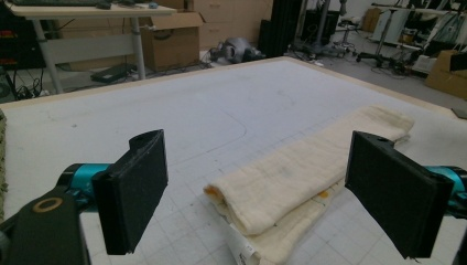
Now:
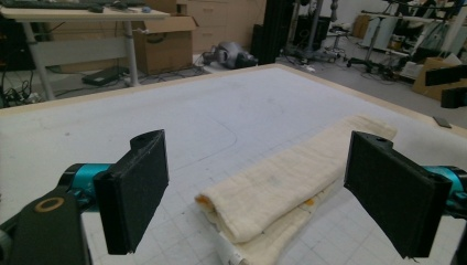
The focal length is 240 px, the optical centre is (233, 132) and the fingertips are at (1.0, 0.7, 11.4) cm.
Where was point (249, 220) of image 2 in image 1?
[261, 212]
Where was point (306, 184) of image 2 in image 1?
[320, 176]
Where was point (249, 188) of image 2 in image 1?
[260, 179]
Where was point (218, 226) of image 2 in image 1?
[228, 218]
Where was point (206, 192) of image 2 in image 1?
[215, 183]
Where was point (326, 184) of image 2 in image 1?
[341, 176]
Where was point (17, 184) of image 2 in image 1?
[24, 175]
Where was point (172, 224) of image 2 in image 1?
[180, 216]
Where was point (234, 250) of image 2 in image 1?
[245, 242]
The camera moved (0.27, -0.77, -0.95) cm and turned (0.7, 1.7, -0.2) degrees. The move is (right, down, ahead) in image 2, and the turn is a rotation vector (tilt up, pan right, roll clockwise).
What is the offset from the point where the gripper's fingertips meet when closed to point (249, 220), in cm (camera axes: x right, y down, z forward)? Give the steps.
Same point in image 1: (261, 212)
Lens distortion: small
With the camera's turn undone = (261, 212) rotated by (-0.7, -1.7, 0.2) degrees = (254, 215)
Parallax in x = 254 − 249 = 5 px, too small to triangulate
Depth by eye ≈ 19.6 cm
Right of the camera = (x − centre x) × depth ÷ focal length = (249 − 233) × 19.6 ÷ 240 = 1.3 cm
Down from the camera = (y − centre y) × depth ÷ focal length = (220 − 132) × 19.6 ÷ 240 = 7.2 cm
Offset = (right, down, depth) − fingertips = (1.3, 7.2, 19.6) − (1.0, 0.7, 11.4) = (0.3, 6.5, 8.2) cm
Between the fingers? no
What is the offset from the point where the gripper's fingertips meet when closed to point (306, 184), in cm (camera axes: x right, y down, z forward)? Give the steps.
Same point in image 1: (320, 176)
Lens distortion: small
With the camera's turn undone = (320, 176) rotated by (-0.7, -1.7, 0.2) degrees = (312, 179)
Parallax in x = 312 − 306 = 6 px, too small to triangulate
Depth by eye ≈ 23.7 cm
Right of the camera = (x − centre x) × depth ÷ focal length = (306 − 233) × 23.7 ÷ 240 = 7.2 cm
Down from the camera = (y − centre y) × depth ÷ focal length = (184 − 132) × 23.7 ÷ 240 = 5.1 cm
Offset = (right, down, depth) − fingertips = (7.2, 5.1, 23.7) − (1.0, 0.7, 11.4) = (6.2, 4.4, 12.3) cm
Between the fingers? no
